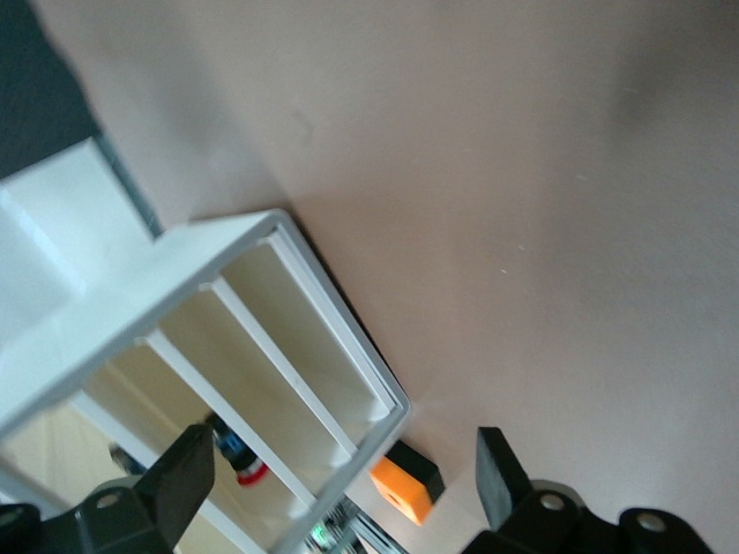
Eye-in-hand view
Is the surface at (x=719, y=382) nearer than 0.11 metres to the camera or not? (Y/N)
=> N
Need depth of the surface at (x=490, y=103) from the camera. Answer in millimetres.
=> 208 millimetres
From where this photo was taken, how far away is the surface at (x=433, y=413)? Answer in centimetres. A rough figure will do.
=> 50 centimetres
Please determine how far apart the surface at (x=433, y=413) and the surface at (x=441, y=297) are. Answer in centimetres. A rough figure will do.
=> 21 centimetres
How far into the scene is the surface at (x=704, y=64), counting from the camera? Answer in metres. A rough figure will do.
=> 0.15 metres
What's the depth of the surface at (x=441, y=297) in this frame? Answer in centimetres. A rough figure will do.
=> 34 centimetres
